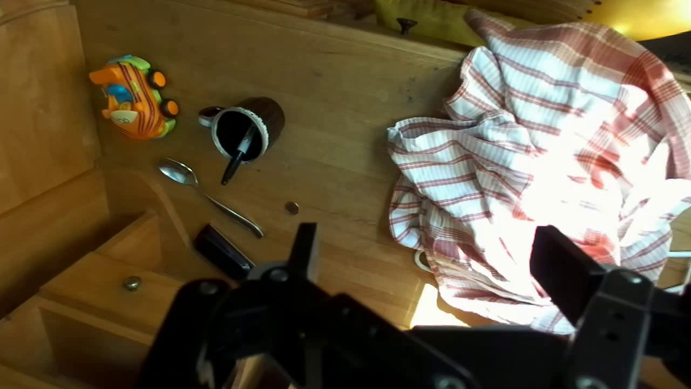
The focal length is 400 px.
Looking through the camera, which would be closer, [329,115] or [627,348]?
[627,348]

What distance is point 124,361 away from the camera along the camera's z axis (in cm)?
51.3

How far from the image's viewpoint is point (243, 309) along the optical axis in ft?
0.361

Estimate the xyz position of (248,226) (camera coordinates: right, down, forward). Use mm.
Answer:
(-173, 53, 687)

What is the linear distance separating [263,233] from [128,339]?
0.262 meters

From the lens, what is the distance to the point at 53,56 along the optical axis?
0.564 metres

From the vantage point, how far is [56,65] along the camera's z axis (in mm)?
573

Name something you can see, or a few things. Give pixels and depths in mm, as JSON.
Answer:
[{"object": "marker", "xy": [239, 153], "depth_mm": 517}, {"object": "cup", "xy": [273, 116], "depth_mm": 535}, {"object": "spoon", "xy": [216, 202], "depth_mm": 679}, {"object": "desk", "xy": [334, 173], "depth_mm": 596}, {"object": "coin", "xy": [292, 208], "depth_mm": 647}, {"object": "toy car", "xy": [134, 102], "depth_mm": 565}]

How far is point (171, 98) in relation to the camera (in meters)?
0.606

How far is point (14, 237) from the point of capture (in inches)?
22.56

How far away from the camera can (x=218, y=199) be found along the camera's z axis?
678mm

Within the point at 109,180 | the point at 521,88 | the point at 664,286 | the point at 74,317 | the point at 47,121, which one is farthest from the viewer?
the point at 109,180

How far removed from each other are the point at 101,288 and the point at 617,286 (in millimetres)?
587

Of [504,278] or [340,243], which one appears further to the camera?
[340,243]

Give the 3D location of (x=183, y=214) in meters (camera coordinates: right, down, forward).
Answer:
(-0.296, 0.033, 0.714)

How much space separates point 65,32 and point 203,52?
20.8cm

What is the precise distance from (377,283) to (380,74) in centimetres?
34.9

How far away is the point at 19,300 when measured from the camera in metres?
0.604
